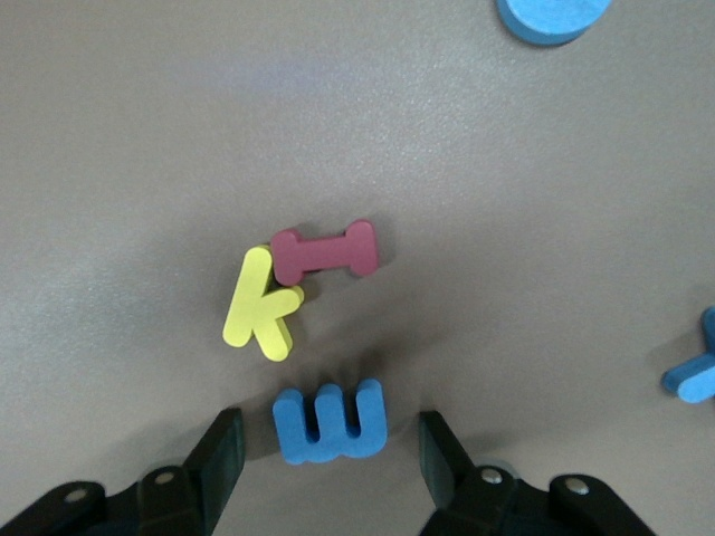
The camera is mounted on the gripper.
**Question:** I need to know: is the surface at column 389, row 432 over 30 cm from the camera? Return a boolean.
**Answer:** False

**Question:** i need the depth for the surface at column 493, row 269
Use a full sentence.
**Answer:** From where the picture was taken, the surface at column 493, row 269 is about 13.7 cm away.

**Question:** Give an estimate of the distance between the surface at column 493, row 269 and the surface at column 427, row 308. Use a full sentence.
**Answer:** The distance separating the surface at column 493, row 269 and the surface at column 427, row 308 is roughly 2.4 cm.

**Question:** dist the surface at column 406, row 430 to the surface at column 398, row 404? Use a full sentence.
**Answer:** The segment joining the surface at column 406, row 430 and the surface at column 398, row 404 has a length of 1.0 cm.

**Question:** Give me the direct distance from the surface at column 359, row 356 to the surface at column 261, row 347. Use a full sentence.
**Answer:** From the surface at column 359, row 356 to the surface at column 261, row 347 it is 3.2 cm.

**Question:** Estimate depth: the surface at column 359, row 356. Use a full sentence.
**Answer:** Looking through the camera, the surface at column 359, row 356 is about 14.4 cm away.

